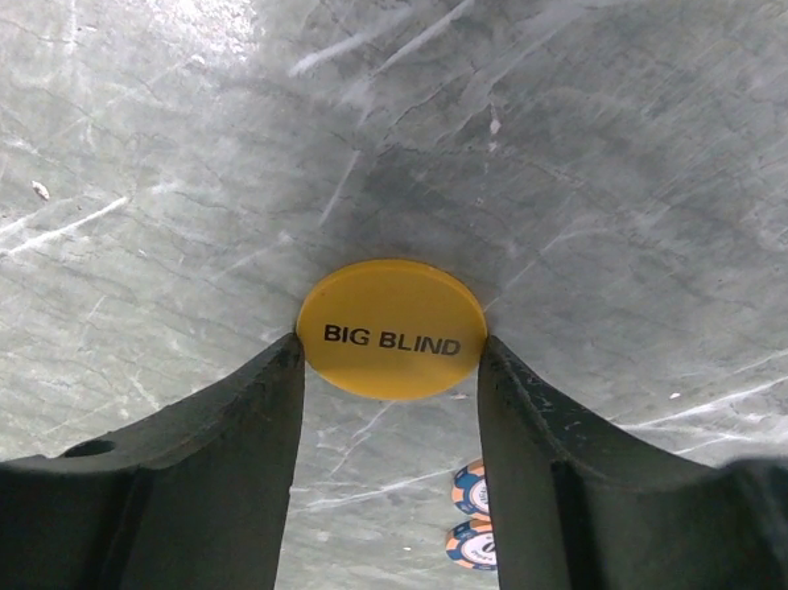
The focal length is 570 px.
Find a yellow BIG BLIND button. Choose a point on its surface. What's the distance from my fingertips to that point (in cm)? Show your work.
Where the fingertips would meet: at (392, 343), depth ≈ 14.9 cm
Yellow BIG BLIND button: at (391, 302), depth ≈ 13.7 cm
Forward = object depth - fingertip depth = 13.7 - 14.9 = -1.2 cm
Right of the fingertips ≈ 0.0 cm
Down from the fingertips ≈ -1.1 cm
Distance = sqrt(forward^2 + right^2 + down^2) = sqrt((-1.2)^2 + 0.0^2 + (-1.1)^2) = 1.6 cm
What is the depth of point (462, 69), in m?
0.104
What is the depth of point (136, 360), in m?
0.157
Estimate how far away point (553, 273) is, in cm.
13.5
